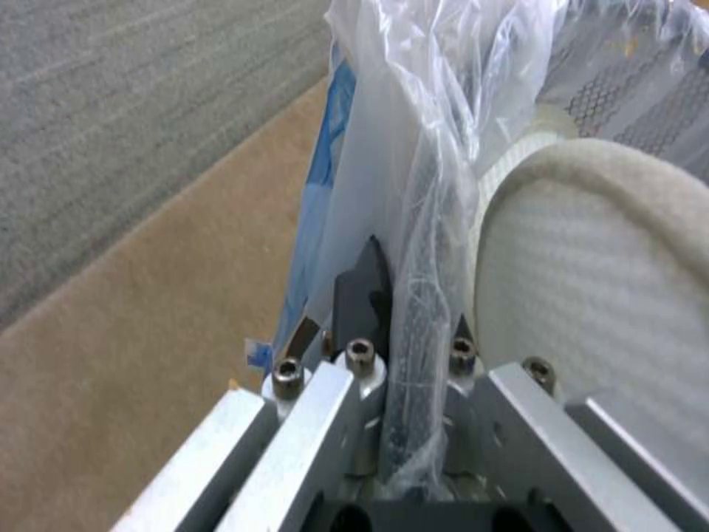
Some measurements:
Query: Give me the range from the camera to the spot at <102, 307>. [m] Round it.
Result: 0.48
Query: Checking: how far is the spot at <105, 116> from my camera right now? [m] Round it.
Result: 0.60
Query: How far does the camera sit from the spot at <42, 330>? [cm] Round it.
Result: 44
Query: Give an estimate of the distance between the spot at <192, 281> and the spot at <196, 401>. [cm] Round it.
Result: 14
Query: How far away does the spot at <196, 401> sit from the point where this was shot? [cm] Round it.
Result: 48
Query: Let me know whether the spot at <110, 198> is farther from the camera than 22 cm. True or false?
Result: True
